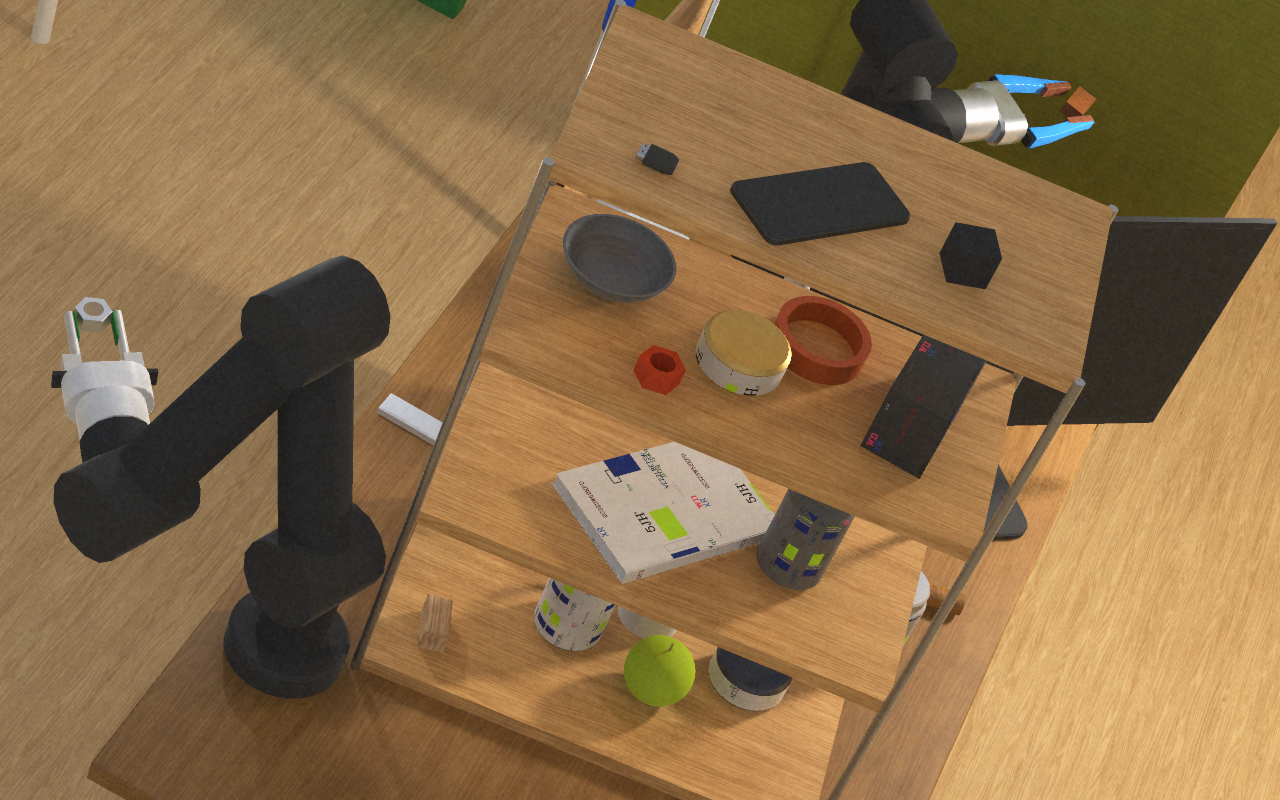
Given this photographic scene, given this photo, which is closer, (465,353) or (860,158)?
(860,158)

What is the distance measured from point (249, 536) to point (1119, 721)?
1.253 m

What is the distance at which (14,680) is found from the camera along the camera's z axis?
352.9 centimetres

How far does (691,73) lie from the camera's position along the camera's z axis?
259.2cm

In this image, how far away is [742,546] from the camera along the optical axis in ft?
9.324

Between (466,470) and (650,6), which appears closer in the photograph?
(466,470)

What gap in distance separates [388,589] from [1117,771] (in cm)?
152.9

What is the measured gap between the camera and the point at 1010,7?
132.61 inches

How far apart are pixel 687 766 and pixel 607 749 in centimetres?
8.5

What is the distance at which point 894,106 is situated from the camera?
3.116 meters

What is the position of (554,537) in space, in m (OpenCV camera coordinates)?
(-0.082, 0.132, 2.775)

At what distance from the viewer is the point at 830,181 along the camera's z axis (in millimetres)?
2531

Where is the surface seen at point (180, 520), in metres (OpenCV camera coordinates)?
(-0.437, 0.115, 2.740)

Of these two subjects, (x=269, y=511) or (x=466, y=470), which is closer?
(x=466, y=470)

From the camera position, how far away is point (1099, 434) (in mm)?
4497

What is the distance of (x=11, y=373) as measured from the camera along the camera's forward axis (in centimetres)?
387.9

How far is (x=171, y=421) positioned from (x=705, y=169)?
22.19 inches
